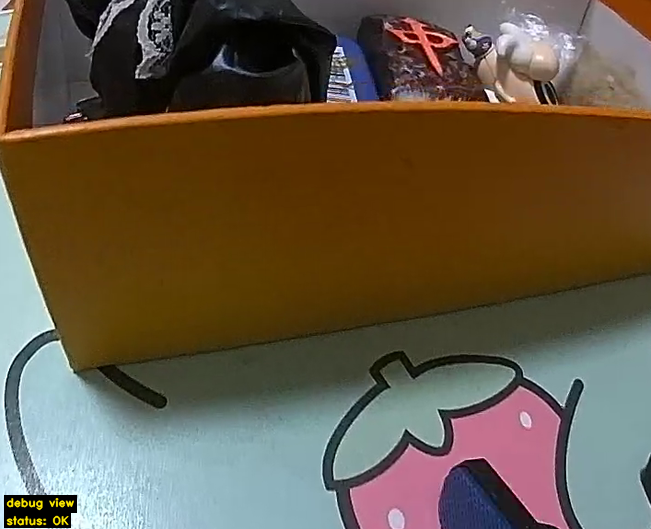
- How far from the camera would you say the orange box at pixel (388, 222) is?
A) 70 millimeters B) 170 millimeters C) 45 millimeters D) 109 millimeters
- D
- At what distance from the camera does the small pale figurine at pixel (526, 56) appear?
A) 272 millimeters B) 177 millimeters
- B
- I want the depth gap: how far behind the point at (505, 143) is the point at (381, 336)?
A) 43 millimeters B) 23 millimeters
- A
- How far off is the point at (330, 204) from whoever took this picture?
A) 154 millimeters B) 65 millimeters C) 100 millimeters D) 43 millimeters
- C
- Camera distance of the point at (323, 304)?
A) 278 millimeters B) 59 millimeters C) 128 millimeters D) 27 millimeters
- C
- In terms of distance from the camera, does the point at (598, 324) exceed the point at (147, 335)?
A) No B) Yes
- B
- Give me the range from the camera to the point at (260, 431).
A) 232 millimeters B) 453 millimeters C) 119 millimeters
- C
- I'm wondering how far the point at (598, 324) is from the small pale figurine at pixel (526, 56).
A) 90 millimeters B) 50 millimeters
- A
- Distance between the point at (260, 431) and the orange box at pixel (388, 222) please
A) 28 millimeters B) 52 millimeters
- B
